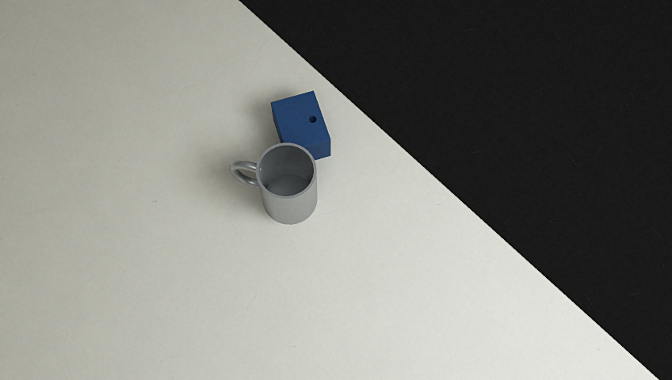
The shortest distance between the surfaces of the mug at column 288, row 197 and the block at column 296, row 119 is 7 mm.
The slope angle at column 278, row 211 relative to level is 90 deg.
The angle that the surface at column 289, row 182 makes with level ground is 0 deg.
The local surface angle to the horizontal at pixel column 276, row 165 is 90 deg.
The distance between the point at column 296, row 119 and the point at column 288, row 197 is 120 mm.
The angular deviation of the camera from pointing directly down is 21 deg.
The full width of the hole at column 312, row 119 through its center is 9 mm.
